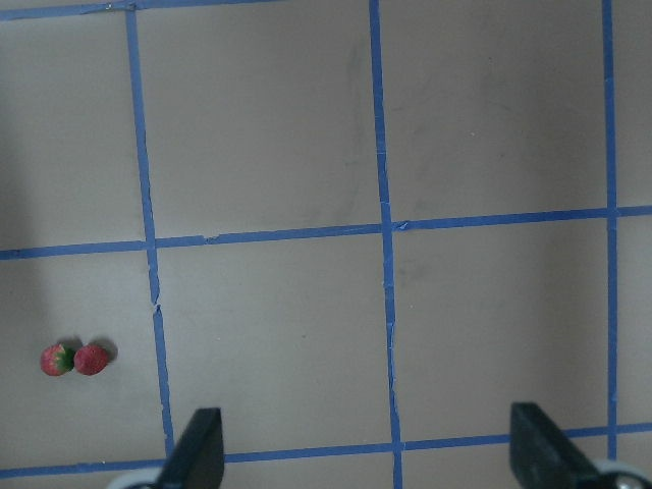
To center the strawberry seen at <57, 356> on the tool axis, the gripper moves 28.5 cm to the left and 8.4 cm down.
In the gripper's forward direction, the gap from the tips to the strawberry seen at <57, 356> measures 30.1 cm.
